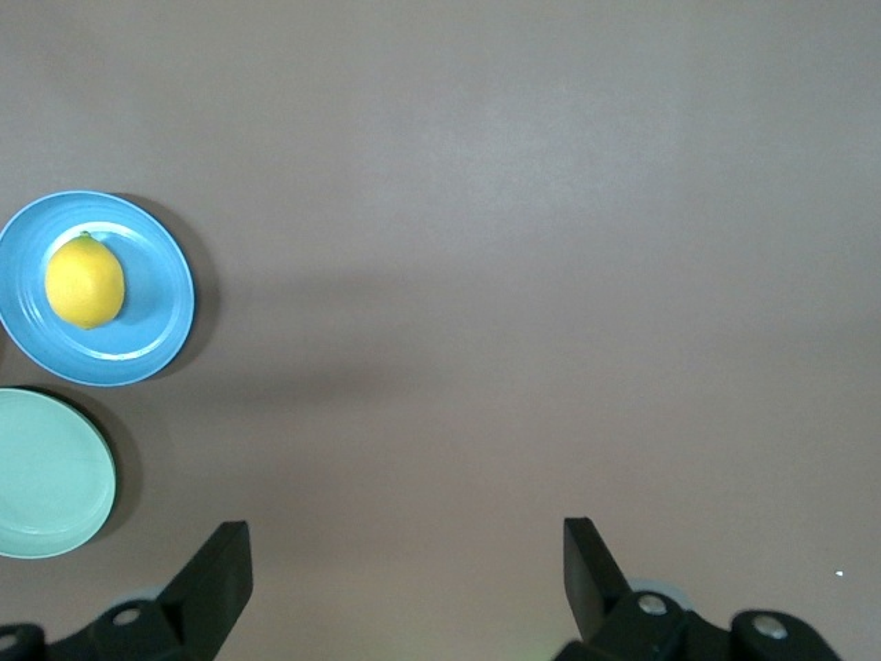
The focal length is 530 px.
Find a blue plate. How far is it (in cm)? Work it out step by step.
Position in the image: (127, 350)
Opposite edges: (97, 193), (97, 384)
Span in the image = 384 - 193 = 191 px
True span ≈ 19.7 cm
Distance from the camera = focal length × true span / span in the image = 530 × 19.7 / 191 = 54.7 cm
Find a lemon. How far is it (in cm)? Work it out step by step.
Position in the image: (84, 274)
Opposite edges: (61, 248), (109, 320)
Span in the image = √((109 - 61)² + (320 - 248)²) = 87 px
True span ≈ 7.7 cm
Distance from the camera = focal length × true span / span in the image = 530 × 7.7 / 87 = 46.9 cm
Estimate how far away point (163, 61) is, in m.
0.511
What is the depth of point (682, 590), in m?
0.642
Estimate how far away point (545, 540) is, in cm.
62.4
